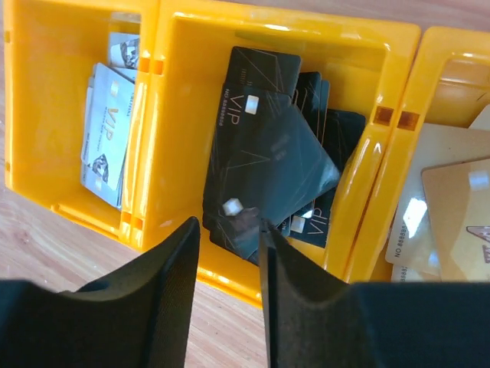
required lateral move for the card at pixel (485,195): Right.
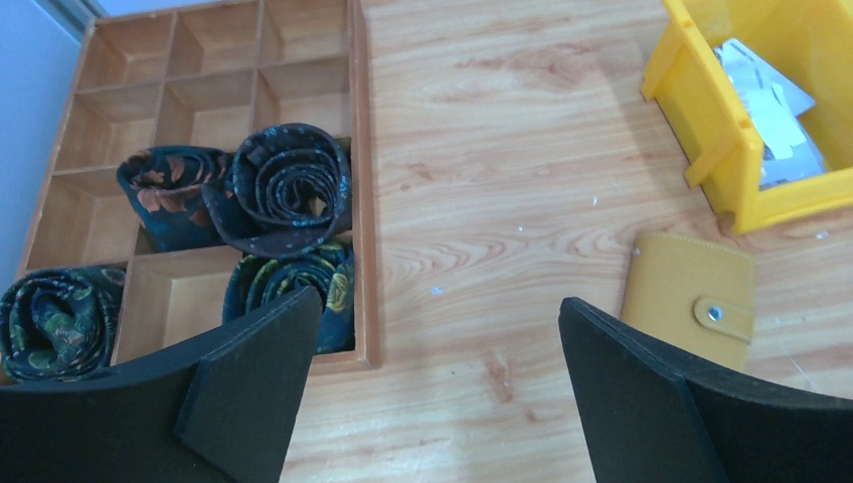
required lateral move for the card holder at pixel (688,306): Right.
